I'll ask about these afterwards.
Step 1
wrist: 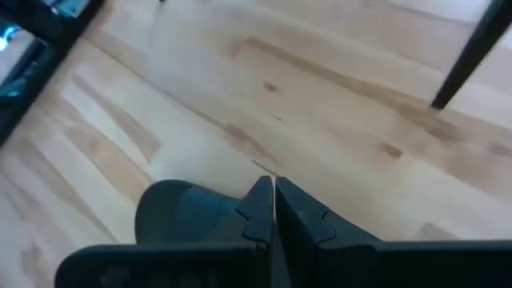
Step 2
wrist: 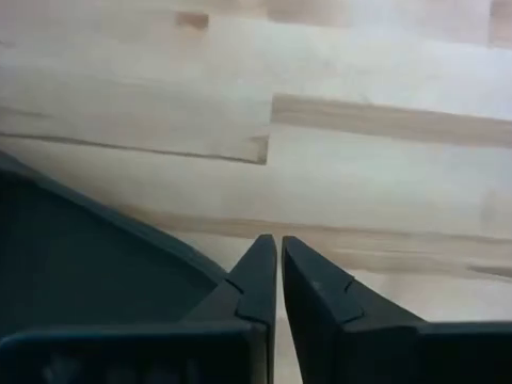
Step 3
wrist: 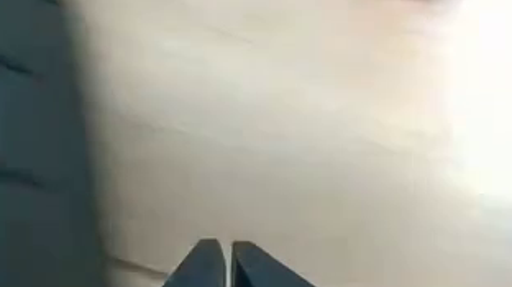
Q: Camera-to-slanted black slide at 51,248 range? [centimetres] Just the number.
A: 13.8
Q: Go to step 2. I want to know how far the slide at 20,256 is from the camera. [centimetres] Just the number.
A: 19.3
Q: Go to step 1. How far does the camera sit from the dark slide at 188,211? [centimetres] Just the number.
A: 25.5
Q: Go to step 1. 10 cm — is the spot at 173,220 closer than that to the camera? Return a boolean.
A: false
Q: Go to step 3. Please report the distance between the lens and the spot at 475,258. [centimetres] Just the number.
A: 12.7
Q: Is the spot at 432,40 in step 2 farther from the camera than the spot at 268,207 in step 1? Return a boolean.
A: true
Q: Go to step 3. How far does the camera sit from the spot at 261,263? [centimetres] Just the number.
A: 9.2
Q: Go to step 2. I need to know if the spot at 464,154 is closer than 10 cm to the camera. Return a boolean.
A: false
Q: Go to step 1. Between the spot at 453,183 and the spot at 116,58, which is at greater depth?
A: spot at 116,58
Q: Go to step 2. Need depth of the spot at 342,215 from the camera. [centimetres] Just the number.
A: 20.8
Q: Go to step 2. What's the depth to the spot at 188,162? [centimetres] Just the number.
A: 20.6
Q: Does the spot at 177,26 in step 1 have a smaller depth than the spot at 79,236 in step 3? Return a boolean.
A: false
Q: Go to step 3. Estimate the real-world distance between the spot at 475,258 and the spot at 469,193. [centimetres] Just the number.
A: 1.5
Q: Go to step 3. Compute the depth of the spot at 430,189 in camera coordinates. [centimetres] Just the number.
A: 12.9
